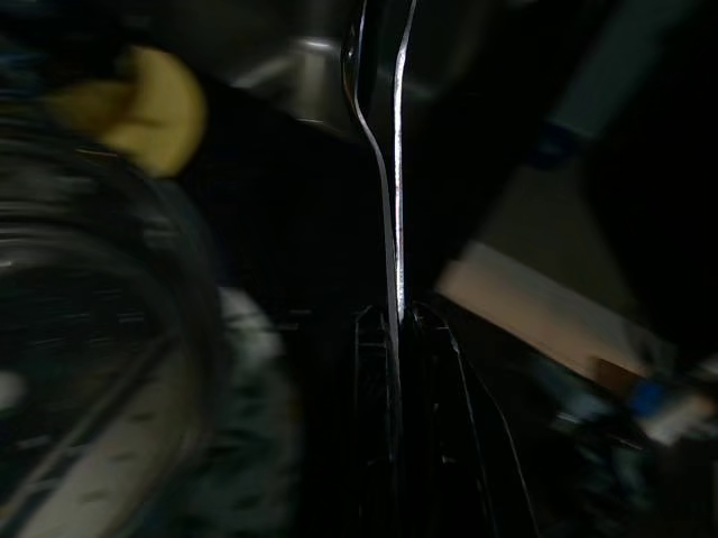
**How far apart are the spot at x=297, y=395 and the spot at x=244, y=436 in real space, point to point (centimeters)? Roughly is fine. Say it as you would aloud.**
three centimetres

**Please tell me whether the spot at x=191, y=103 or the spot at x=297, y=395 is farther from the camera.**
the spot at x=191, y=103

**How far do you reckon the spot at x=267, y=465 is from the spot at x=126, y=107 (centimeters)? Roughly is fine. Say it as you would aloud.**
twenty-two centimetres

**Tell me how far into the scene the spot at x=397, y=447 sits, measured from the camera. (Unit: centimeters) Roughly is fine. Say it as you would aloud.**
seven centimetres

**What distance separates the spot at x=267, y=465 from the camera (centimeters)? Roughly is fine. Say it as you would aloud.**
eighteen centimetres

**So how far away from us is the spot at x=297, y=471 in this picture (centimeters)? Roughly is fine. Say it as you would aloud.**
eighteen centimetres

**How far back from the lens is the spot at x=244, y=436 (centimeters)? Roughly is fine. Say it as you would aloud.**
eighteen centimetres

